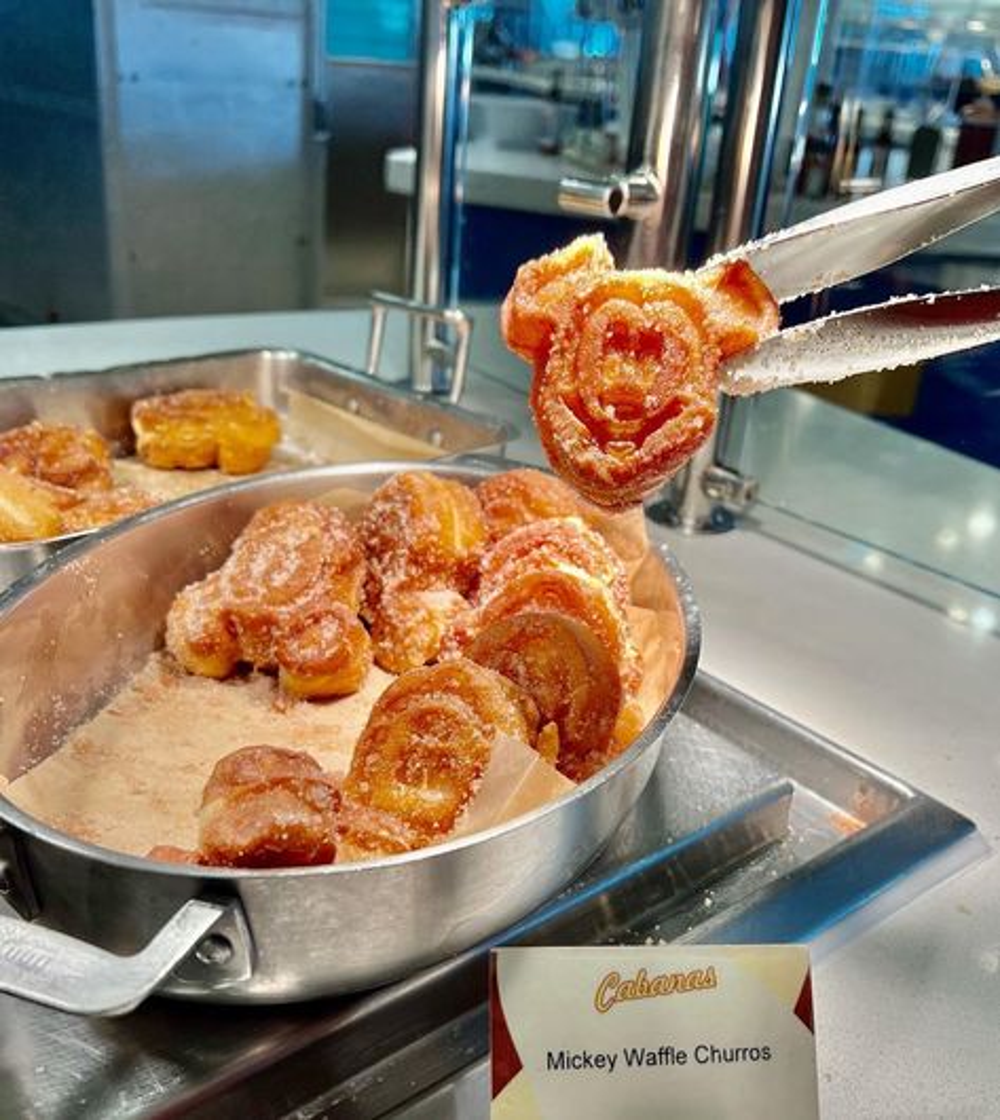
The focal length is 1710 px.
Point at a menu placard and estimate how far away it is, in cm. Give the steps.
Location: (652, 1034)
Opposite edges: (491, 1034), (812, 1034)
Apparent size = 812 - 491 = 321 px
Physical size: about 9.1 cm
Distance from the camera = focal length * physical size / apparent size = 1710 * 9.1 / 321 = 48.5 cm
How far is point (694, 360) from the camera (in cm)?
54.6
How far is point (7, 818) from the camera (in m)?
0.500
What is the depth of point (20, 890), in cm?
51.3
